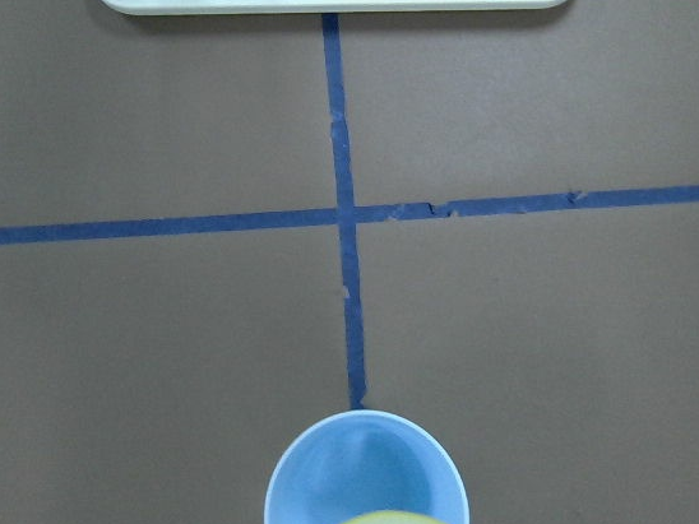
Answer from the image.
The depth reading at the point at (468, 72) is 35.7cm.
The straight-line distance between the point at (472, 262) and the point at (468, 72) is 11.7cm.
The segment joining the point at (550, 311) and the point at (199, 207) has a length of 20.4cm.
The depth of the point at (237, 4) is 36.3cm.
